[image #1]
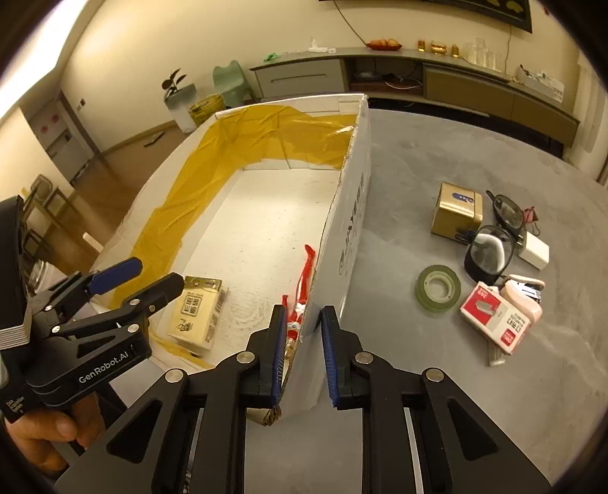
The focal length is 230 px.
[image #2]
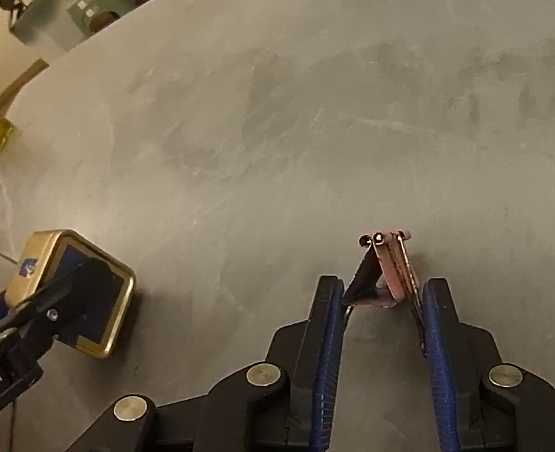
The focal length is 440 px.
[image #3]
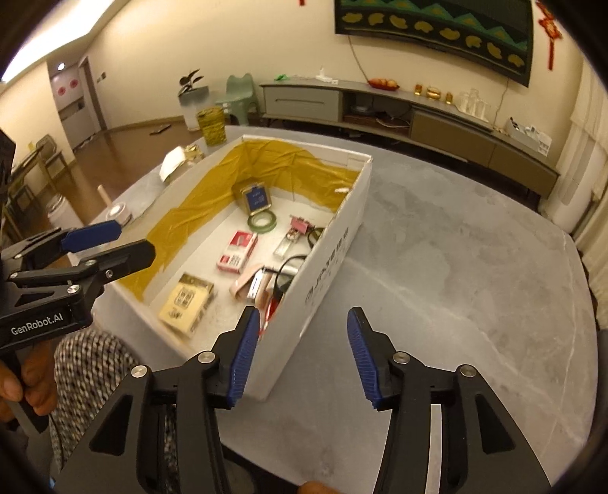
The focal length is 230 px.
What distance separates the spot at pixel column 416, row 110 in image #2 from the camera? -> Around 16.8 cm.
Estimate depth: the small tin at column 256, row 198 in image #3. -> The camera is 37.2 cm from the small tin at column 256, row 198 in image #3.
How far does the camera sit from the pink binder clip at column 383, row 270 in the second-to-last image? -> I'd say 12.6 cm.
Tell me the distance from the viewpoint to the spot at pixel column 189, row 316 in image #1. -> It's about 22.2 cm away.
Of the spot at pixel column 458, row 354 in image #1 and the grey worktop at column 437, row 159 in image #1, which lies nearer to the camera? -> The spot at pixel column 458, row 354 in image #1 is closer.
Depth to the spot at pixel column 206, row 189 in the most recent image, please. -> Close to 33.2 cm.
